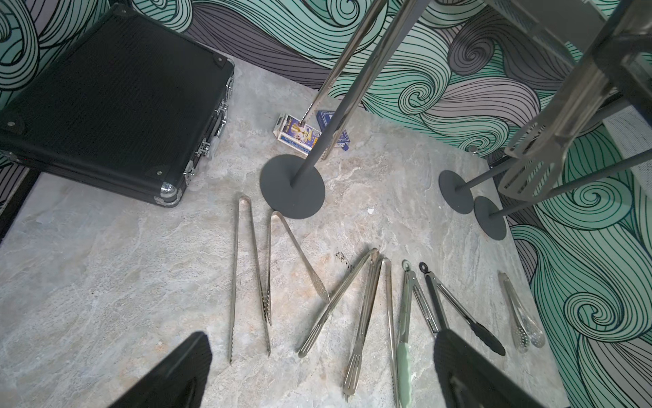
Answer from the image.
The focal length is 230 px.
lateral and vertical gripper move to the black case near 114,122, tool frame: left by 30.2 centimetres, then up by 4.3 centimetres
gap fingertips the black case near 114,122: 41.8 centimetres
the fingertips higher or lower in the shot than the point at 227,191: lower
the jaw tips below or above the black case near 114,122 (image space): below
